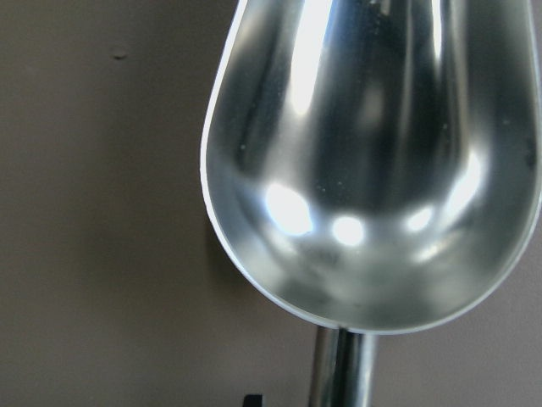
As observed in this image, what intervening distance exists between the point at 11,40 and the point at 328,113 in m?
0.123

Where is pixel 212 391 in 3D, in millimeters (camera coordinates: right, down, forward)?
(-26, 81, 169)

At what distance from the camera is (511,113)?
0.143 metres

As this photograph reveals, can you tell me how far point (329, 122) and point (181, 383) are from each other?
0.411ft

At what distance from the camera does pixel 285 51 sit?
141 mm

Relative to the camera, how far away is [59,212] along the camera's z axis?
15.8cm

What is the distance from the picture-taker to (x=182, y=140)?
6.06 inches

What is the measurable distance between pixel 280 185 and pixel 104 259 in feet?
0.260

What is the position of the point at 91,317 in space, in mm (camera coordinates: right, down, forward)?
(-76, 48, 164)

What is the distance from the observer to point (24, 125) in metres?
0.153

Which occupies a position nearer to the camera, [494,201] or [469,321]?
[494,201]

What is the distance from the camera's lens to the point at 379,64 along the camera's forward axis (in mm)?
143

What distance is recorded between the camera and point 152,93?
0.497 ft

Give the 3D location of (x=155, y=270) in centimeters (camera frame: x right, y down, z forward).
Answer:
(-4.8, 2.8, 16.1)

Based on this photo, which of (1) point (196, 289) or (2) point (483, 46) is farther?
(1) point (196, 289)

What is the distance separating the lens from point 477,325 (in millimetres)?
165

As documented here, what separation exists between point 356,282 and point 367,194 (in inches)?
1.32

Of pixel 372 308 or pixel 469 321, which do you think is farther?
pixel 469 321

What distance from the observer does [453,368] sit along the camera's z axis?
16.8 cm

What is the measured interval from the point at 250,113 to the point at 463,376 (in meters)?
0.143

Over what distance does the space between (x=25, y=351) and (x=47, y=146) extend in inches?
3.47
